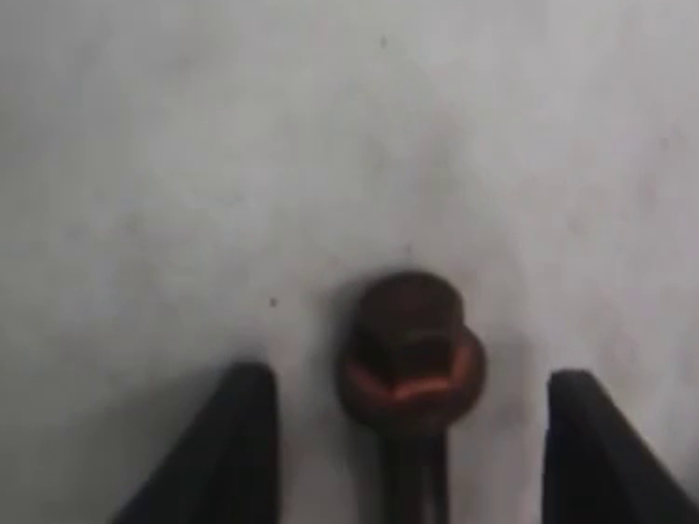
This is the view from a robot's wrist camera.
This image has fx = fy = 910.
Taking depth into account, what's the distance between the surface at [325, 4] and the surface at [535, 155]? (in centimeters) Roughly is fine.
4 centimeters
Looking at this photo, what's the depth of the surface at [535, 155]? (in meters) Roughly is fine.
0.12 meters
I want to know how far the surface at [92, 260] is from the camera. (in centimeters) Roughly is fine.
11 centimeters
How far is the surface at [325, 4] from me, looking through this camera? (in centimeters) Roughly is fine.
11 centimeters
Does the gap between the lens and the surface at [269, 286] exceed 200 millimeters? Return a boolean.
False
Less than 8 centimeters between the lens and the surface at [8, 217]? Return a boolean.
False
